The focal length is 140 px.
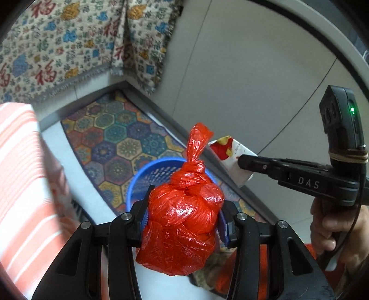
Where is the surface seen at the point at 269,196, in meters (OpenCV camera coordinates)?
(0.388, 0.186, 0.533)

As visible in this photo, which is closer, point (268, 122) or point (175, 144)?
point (268, 122)

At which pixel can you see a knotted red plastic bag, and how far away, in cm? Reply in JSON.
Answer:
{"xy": [182, 221], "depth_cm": 7.6}

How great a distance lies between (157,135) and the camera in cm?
74.8

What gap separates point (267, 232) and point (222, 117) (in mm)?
497

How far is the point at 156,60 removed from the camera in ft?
1.678

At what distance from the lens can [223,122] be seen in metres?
0.522

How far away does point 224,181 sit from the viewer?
67.9cm

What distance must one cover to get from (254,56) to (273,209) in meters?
0.640

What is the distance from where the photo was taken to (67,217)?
7.14 inches

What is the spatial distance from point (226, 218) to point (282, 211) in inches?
26.10

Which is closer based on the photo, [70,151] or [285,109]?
[285,109]

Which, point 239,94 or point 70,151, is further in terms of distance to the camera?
point 70,151

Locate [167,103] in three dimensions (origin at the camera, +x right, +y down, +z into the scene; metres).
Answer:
(-0.074, -0.247, 0.667)

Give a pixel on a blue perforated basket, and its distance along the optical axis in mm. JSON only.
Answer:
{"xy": [147, 177], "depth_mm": 418}

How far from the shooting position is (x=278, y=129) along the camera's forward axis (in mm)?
381

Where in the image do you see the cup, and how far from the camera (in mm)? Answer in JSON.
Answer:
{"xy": [231, 154], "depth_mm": 178}

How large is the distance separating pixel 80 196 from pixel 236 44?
2.640 ft

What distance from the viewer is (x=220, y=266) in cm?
34.0

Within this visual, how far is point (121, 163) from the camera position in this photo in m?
0.605
